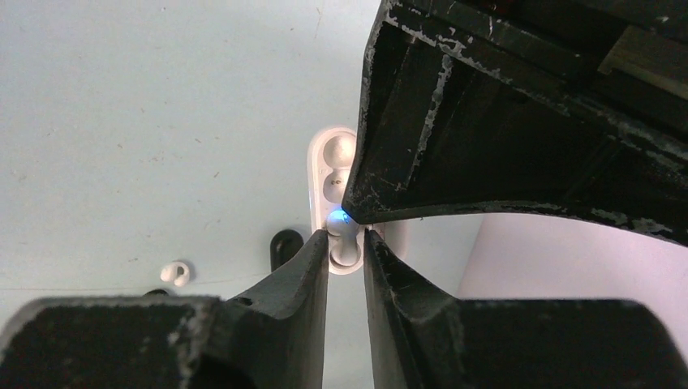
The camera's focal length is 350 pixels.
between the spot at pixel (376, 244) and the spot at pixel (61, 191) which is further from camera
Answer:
spot at pixel (61, 191)
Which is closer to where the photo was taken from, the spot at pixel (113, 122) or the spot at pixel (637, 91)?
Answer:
spot at pixel (637, 91)
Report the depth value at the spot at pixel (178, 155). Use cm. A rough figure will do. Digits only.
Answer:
32
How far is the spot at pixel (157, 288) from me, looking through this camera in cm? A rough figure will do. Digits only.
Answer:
35
